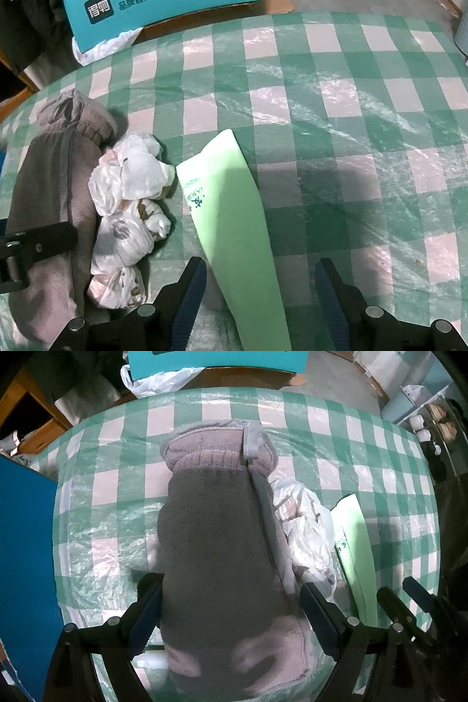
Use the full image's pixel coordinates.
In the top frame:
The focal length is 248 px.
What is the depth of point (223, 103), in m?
0.193
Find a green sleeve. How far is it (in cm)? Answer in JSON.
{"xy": [235, 240], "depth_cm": 16.5}
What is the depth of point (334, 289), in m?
0.091
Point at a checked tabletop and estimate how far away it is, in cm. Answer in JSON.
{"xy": [371, 136], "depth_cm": 17.3}
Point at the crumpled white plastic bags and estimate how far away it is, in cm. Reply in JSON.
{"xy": [130, 215], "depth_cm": 14.4}
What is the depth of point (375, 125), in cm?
17.4
